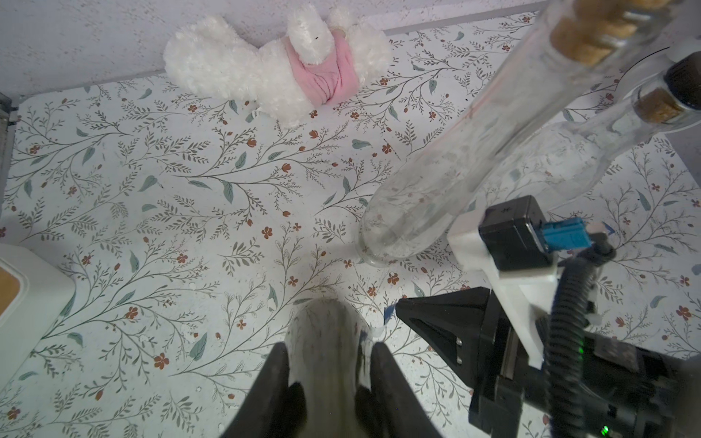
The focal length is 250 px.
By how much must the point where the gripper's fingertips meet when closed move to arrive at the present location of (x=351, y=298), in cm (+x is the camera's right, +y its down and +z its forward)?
(2.4, 5.8, 24.6)

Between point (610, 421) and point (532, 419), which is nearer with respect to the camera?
point (610, 421)

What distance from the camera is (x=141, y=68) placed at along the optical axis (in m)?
0.457

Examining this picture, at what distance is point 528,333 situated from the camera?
14.4 cm

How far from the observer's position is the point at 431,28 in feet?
1.590

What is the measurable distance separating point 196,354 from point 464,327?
1.056 feet

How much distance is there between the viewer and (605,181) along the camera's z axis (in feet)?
1.306

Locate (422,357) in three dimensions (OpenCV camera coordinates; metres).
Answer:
(0.117, 0.175, 0.323)

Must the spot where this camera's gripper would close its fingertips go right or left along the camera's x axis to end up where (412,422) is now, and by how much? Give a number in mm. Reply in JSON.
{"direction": "right", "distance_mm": 19}

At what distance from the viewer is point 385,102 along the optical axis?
43.3 centimetres

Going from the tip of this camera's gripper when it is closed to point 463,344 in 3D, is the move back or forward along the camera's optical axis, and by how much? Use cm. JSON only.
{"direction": "forward", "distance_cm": 8.9}

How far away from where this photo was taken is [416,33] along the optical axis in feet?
1.576

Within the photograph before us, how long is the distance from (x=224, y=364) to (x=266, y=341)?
0.058 m

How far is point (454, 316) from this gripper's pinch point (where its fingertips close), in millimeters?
140

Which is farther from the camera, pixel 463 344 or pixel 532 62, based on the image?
pixel 463 344

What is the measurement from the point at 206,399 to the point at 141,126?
0.406m

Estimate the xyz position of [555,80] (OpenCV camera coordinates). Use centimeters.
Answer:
(7.3, -4.2, 8.0)

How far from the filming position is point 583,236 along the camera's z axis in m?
0.119

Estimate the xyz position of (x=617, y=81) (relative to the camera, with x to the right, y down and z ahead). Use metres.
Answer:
(0.521, -0.230, 0.449)

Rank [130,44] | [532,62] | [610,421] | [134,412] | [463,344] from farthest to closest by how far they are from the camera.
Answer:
[130,44] → [134,412] → [463,344] → [610,421] → [532,62]

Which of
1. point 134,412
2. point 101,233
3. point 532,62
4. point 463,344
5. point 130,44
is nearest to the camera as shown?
point 532,62

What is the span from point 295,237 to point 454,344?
0.236 m

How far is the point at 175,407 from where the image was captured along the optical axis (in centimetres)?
30.4

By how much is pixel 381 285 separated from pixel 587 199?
1.178 feet

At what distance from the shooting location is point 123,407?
0.302m

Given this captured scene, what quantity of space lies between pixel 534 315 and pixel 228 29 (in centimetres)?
50.7

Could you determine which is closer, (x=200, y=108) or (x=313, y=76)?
(x=313, y=76)
